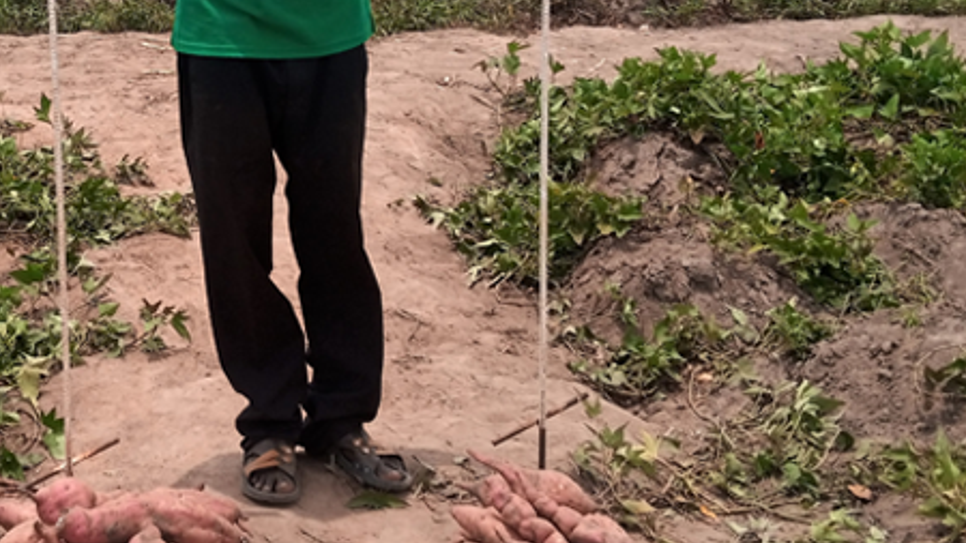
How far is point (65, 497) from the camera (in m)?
3.139
